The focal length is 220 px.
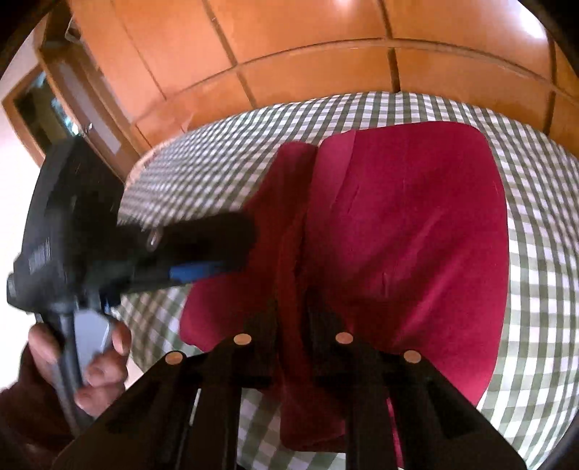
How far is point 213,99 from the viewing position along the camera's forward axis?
59.6cm

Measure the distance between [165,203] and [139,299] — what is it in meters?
0.211

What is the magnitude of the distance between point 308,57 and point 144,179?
0.541m

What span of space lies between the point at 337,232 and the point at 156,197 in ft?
1.372

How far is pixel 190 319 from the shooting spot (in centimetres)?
17.9

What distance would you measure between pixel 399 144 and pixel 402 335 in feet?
0.491

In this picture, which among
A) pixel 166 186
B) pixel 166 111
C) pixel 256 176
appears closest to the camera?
pixel 256 176

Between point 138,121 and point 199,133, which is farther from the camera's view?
point 138,121

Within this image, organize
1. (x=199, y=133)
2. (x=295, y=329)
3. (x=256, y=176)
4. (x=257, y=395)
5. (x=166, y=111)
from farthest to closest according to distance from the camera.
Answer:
(x=166, y=111) → (x=199, y=133) → (x=256, y=176) → (x=257, y=395) → (x=295, y=329)

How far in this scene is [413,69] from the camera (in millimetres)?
303

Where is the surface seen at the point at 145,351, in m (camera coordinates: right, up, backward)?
(-0.166, -0.127, -0.197)

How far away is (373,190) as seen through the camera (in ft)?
0.506

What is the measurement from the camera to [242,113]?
536mm

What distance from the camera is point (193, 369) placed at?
65 millimetres

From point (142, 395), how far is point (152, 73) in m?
0.972

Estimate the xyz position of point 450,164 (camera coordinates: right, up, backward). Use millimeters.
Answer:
(126, 61, -132)

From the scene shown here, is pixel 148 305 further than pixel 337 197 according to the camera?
Yes

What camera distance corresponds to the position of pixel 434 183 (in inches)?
5.29

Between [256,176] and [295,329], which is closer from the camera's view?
[295,329]

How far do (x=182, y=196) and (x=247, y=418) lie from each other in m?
0.365

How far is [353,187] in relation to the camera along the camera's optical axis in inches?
6.42

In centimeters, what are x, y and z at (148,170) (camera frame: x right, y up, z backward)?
(-41.9, 21.4, -55.1)

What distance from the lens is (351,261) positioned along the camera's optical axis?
0.454 feet
